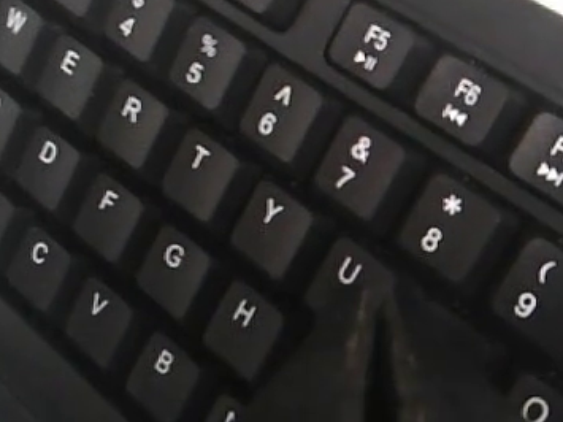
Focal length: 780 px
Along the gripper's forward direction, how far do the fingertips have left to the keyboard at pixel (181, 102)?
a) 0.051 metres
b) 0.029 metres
a)

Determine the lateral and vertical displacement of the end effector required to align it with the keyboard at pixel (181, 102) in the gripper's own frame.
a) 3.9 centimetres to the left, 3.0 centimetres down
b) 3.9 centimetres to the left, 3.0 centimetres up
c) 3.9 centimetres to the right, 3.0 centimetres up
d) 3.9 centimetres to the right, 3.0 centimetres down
b)

